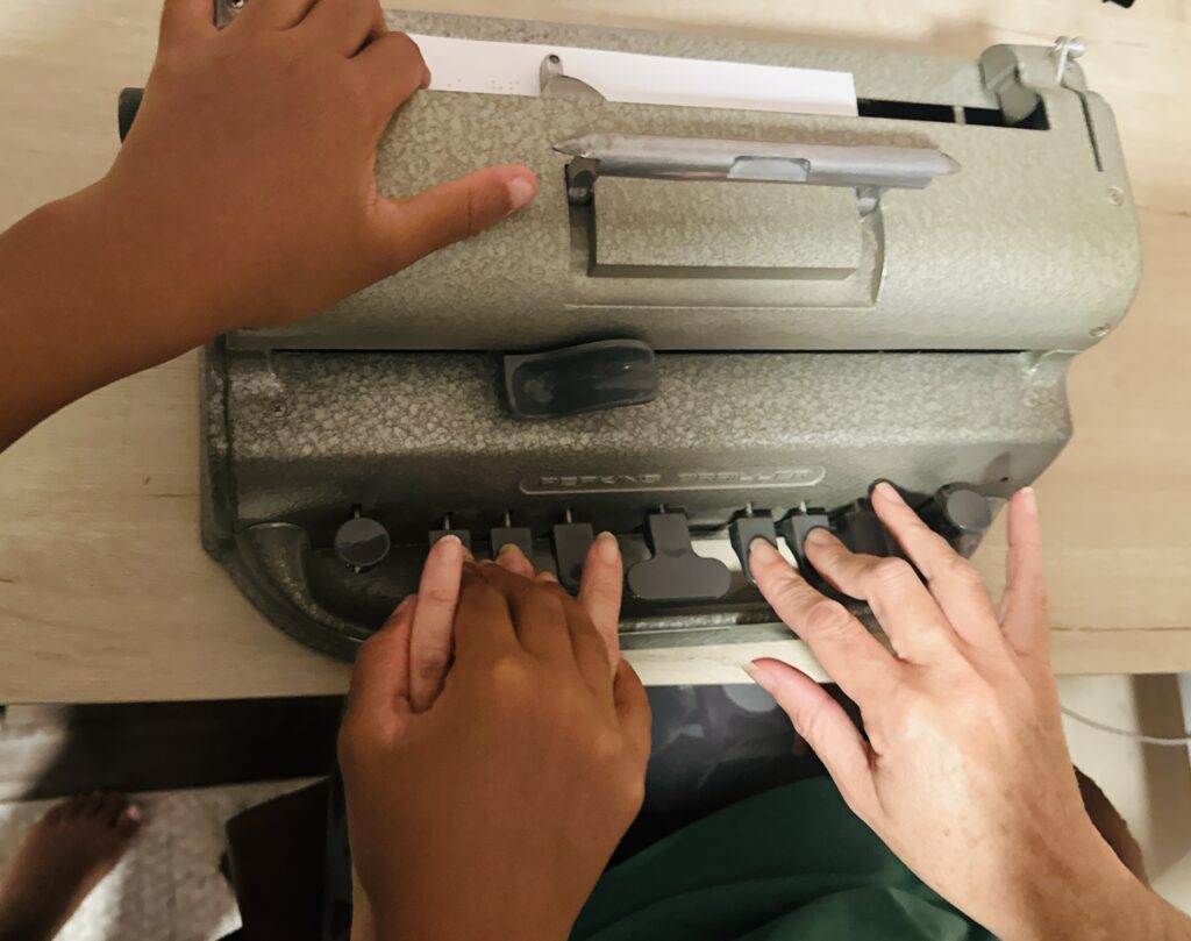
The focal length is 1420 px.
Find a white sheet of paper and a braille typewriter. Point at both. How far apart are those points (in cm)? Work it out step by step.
White sheet of paper: at (639, 77), depth ≈ 59.8 cm
Braille typewriter: at (680, 322), depth ≈ 57.6 cm
Offset across the image ≈ 10.7 cm
Depth offset = 59.8 − 57.6 = 2.2 cm
Total distance = √(offset across the image² + depth offset²) = √(10.7² + 2.2²) = 10.9 cm
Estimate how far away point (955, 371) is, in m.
0.63
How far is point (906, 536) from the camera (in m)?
0.63
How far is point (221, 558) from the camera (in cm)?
61.2
